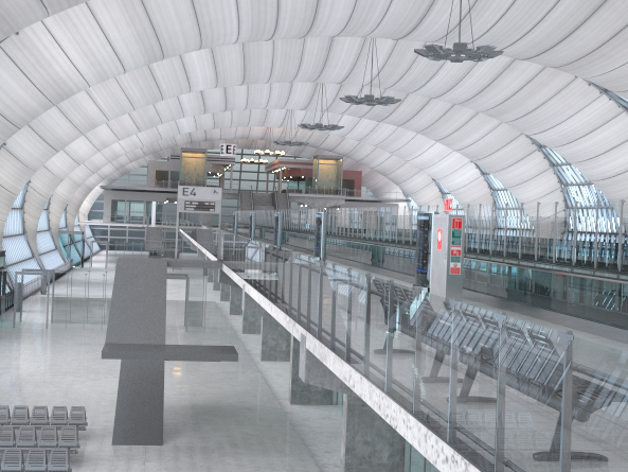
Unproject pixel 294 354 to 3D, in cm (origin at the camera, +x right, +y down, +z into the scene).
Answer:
(-69, 427, 3394)

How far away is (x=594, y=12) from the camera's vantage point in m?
46.8

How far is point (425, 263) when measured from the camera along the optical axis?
66.4ft

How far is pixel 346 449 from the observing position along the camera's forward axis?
2412 cm

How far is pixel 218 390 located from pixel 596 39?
2788 centimetres

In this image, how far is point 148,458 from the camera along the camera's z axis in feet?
82.9

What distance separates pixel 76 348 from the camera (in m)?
44.5

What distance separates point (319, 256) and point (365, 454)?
1074cm

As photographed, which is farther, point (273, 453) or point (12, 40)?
point (12, 40)

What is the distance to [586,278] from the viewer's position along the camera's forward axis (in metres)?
15.3

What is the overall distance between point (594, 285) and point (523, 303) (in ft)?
9.09

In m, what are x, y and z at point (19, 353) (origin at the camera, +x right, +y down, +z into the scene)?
(-13.25, 5.29, 42.19)

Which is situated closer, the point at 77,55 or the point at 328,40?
the point at 77,55

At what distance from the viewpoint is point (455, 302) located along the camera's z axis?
6890 millimetres

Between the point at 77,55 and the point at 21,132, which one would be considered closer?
the point at 77,55

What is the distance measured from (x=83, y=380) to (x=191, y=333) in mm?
15767

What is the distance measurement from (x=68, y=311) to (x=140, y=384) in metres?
23.2

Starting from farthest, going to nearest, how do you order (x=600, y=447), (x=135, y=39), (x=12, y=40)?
1. (x=135, y=39)
2. (x=12, y=40)
3. (x=600, y=447)

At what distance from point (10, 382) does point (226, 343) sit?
1514cm

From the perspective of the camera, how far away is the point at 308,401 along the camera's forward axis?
34.1m

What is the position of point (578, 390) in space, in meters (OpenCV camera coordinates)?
(1.36, 0.79, 4.87)

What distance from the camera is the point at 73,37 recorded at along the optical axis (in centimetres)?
4341

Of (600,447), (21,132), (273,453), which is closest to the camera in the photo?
(600,447)
